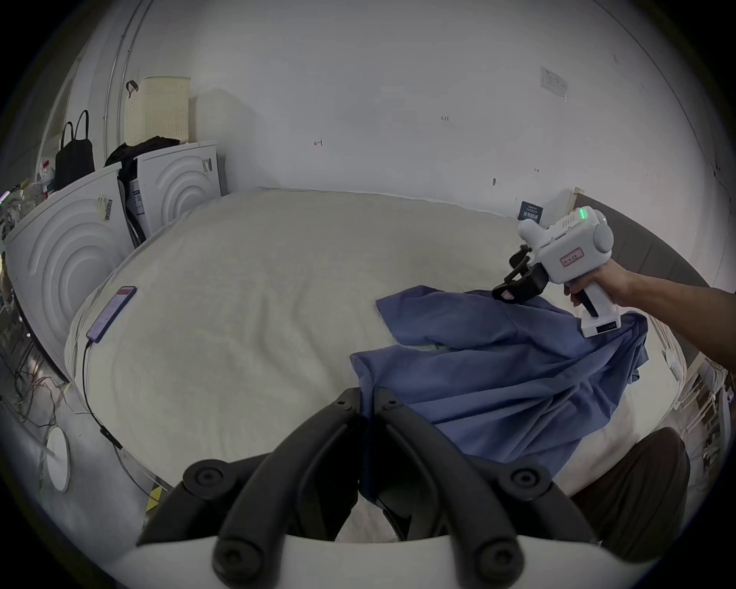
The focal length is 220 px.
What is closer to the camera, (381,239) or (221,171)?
(381,239)

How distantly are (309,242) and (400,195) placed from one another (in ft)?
2.686

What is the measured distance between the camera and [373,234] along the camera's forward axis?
1.736 ft

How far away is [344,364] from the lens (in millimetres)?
246

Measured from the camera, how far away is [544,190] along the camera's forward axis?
94.1 centimetres

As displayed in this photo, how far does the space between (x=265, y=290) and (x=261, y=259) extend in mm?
107

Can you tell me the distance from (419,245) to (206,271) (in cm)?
48.1

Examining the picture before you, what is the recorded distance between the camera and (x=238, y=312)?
297 millimetres

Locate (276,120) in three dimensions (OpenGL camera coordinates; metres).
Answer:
(-0.502, 0.955, -0.866)

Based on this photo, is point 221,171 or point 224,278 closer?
point 224,278

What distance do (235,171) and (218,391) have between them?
54.36 inches

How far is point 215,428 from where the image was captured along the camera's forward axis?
6.51 inches

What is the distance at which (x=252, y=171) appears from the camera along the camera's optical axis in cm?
105.1

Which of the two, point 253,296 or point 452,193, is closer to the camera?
point 253,296

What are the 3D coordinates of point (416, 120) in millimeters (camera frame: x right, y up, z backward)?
(243, 878, -846)

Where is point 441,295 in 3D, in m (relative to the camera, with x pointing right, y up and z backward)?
(0.106, 0.000, -0.305)

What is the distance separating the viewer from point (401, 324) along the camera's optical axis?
0.289m

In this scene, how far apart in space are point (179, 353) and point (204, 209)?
31.17 inches

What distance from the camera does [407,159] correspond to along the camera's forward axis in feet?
3.213

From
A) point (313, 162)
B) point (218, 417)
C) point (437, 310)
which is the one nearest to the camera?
point (218, 417)

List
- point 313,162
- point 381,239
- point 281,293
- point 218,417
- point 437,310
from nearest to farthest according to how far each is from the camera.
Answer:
point 218,417, point 437,310, point 281,293, point 381,239, point 313,162

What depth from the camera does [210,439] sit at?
0.154 metres

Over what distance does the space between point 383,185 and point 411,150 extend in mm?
243
